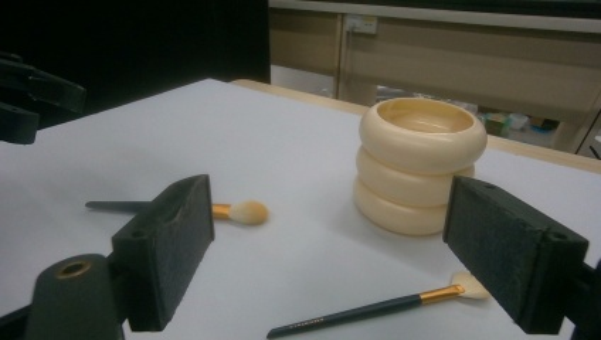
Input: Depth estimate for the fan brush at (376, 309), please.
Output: About 0.212 m from the camera.
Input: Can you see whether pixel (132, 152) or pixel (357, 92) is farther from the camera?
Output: That's pixel (357, 92).
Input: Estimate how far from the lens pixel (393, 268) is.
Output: Roughly 0.248 m.
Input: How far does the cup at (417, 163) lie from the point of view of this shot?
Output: Roughly 0.236 m from the viewpoint.
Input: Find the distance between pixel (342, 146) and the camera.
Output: About 0.418 m from the camera.
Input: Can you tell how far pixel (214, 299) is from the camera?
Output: Depth: 0.224 m.
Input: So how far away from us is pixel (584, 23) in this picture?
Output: 1.140 m from the camera.
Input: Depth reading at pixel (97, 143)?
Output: Close to 0.421 m.
